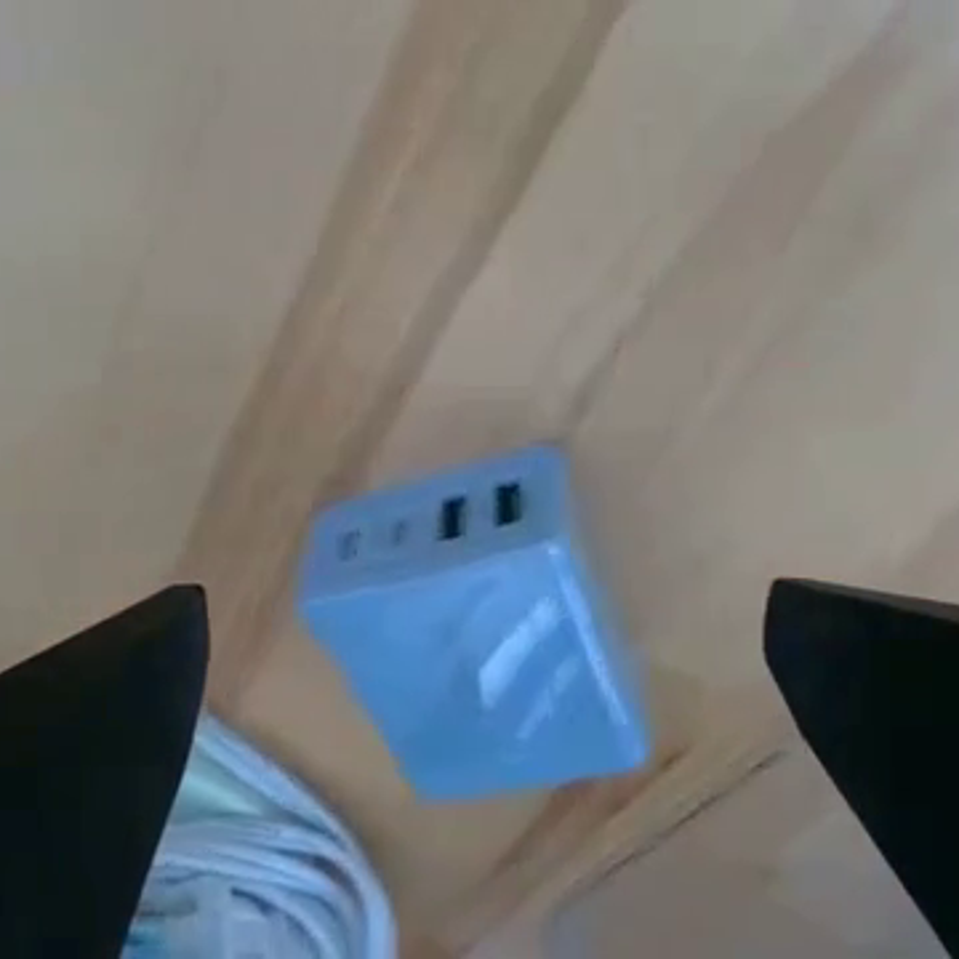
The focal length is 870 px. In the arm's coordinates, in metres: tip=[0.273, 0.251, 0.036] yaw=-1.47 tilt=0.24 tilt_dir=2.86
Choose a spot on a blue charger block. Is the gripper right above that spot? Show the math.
Blue charger block: at (454, 603)
Spot straight below the gripper: (505, 433)
Error right in the picture ≈ -0.007 m
Error up in the picture ≈ -0.016 m
Picture right, in the arm's axes = (cos(yaw), sin(yaw)) = (cos(-1.47), sin(-1.47)) = (0.101, -0.995)
Picture up, in the arm's axes = (-sin(yaw), cos(yaw)) = (0.995, 0.101)
Move = error right × picture right + error up × picture up = -0.007 × (0.101, -0.995) + (-0.016) × (0.995, 0.101) = (-0.017, 0.005) m
New position = tip + move = (0.273, 0.251) + (-0.017, 0.005) = (0.256, 0.256) m
Length of the move = √((-0.017)² + 0.005²) = 0.018 m
Lined up (within 0.02 m)? 0.018 < 0.02, so yes
